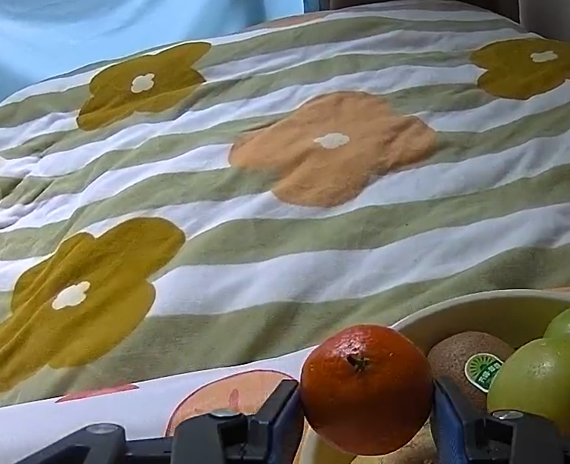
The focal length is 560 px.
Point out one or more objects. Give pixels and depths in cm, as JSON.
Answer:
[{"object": "flowered quilt", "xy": [303, 163], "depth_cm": 77.2}, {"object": "kiwi", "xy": [466, 357], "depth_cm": 24.0}]

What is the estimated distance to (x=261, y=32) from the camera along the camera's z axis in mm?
1122

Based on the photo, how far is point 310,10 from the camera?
4.728 ft

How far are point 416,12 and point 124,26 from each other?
0.762 m

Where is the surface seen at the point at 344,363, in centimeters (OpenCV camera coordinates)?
(1.4, 3.2, 13.5)

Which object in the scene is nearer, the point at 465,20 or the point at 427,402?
the point at 427,402

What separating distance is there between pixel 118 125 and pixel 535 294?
86.6 cm

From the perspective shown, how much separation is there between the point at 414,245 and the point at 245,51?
24.43 inches

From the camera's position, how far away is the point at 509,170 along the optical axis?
2.268 ft

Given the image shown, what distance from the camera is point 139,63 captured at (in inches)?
44.20

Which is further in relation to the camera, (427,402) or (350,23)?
(350,23)

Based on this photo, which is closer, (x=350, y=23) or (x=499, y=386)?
(x=499, y=386)

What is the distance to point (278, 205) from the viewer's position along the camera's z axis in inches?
28.05

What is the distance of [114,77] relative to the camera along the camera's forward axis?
3.630ft

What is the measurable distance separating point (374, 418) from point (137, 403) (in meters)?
0.216

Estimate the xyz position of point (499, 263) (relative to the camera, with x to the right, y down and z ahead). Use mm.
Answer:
(224, 32, 564)

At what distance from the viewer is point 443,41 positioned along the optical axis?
1.013 metres

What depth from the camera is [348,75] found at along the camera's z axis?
37.32 inches
